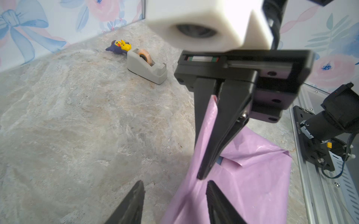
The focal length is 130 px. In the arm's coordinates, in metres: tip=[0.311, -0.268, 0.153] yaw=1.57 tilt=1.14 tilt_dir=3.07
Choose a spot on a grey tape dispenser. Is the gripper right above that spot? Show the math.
Grey tape dispenser: pixel (145, 66)
Spot straight below the gripper: (162, 206)
Error right in the image ≈ -0.068 m
Error up in the image ≈ 0.303 m
Image right, in the arm's axes = (cos(yaw), sin(yaw)) = (cos(1.57), sin(1.57)) = (0.001, 1.000)
Image up, in the arm's axes = (-sin(yaw), cos(yaw)) = (-1.000, 0.001)
Move = error right × image right + error up × image up = -0.068 × (0.001, 1.000) + 0.303 × (-1.000, 0.001) = (-0.303, -0.068) m
Goal = tip + move = (0.311, -0.268) + (-0.303, -0.068) = (0.008, -0.336) m
Length of the move = √((-0.303)² + (-0.068)²) = 0.311 m
Lined up (within 0.02 m)? 0.311 ≥ 0.02, so no
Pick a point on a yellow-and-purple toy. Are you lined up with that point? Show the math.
Yellow-and-purple toy: pixel (120, 46)
Spot straight below the gripper: (162, 206)
Error right in the image ≈ -0.158 m
Error up in the image ≈ 0.390 m
Image right, in the arm's axes = (cos(yaw), sin(yaw)) = (cos(1.57), sin(1.57)) = (0.001, 1.000)
Image up, in the arm's axes = (-sin(yaw), cos(yaw)) = (-1.000, 0.001)
Move = error right × image right + error up × image up = -0.158 × (0.001, 1.000) + 0.390 × (-1.000, 0.001) = (-0.390, -0.158) m
Goal = tip + move = (0.311, -0.268) + (-0.390, -0.158) = (-0.079, -0.426) m
Length of the move = √((-0.390)² + (-0.158)²) = 0.421 m
Lined up (within 0.02 m)? 0.421 ≥ 0.02, so no
